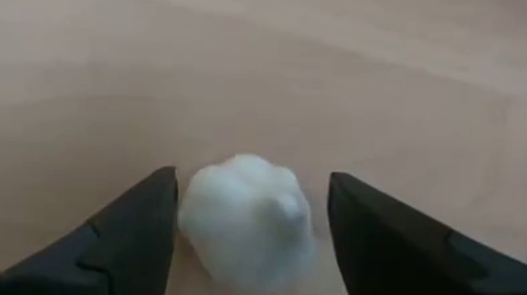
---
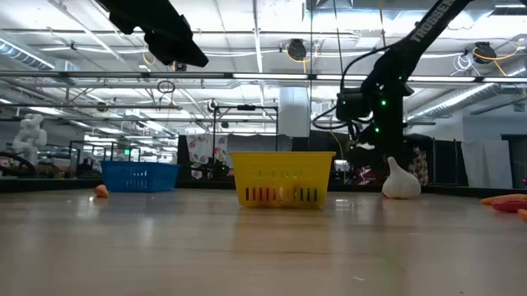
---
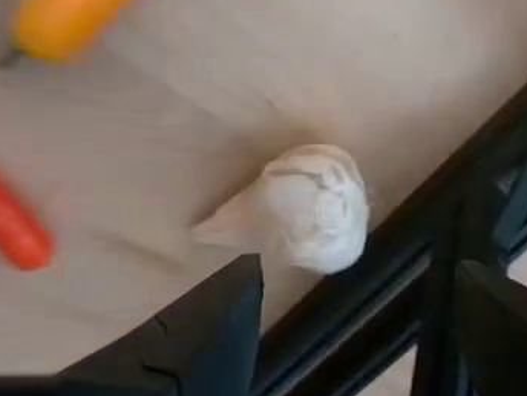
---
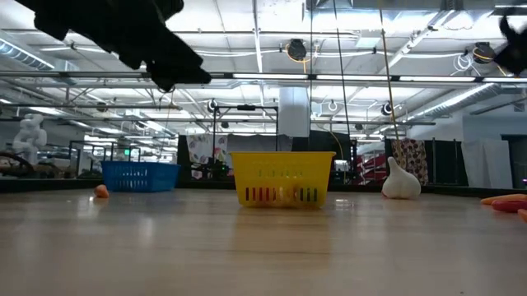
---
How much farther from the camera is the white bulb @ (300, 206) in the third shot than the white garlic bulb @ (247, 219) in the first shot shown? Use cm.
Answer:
4.5 centimeters
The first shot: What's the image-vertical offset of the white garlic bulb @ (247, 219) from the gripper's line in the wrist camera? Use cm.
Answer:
1.4 centimeters down
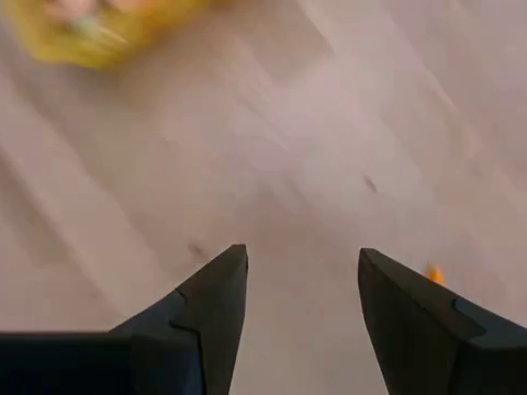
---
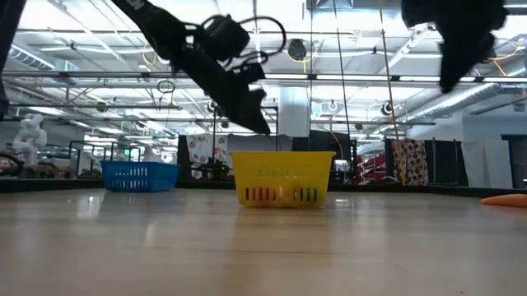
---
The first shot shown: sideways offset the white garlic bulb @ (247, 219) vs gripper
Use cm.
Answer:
0.2 centimeters left
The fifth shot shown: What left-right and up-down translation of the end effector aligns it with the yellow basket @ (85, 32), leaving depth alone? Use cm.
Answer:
13.4 centimeters left, 7.8 centimeters up
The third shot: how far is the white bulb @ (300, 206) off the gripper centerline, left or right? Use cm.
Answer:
1.6 centimeters left
